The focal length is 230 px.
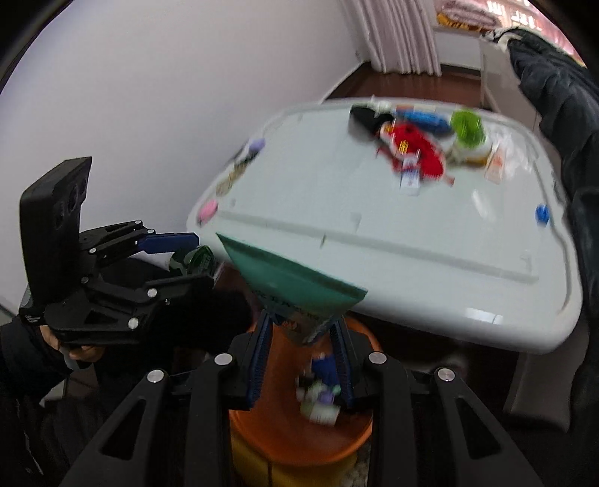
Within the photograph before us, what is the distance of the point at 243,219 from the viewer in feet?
1.170

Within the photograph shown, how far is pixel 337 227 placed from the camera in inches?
11.23

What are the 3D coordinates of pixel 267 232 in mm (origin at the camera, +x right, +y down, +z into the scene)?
(-49, -38, 323)

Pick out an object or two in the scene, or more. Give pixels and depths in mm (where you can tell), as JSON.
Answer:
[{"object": "orange bin", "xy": [299, 438]}, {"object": "teal squeeze tube", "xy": [291, 277], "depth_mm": 74}]

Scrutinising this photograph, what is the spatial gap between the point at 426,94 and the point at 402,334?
1485 mm

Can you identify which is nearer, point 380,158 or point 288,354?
point 380,158

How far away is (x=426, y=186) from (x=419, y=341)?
1.250ft

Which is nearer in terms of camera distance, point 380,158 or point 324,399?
point 380,158

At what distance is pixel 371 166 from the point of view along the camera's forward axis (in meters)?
0.321

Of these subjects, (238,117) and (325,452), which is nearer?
(325,452)

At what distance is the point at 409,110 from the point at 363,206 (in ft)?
0.786

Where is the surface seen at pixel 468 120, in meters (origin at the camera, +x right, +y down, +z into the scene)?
(0.227, -0.190, 0.208)

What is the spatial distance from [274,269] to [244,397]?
0.044m

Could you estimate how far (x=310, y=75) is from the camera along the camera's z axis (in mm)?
953

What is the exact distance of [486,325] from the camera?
0.533ft

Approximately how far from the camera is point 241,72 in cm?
63.8

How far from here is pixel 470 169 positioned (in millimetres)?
253

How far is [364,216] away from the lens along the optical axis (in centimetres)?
27.9
